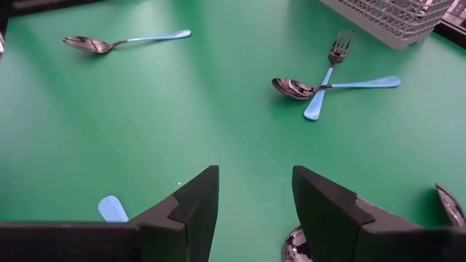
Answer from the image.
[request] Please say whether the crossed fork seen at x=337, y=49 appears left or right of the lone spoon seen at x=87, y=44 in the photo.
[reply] Right
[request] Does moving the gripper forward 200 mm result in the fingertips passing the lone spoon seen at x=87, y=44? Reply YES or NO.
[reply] NO
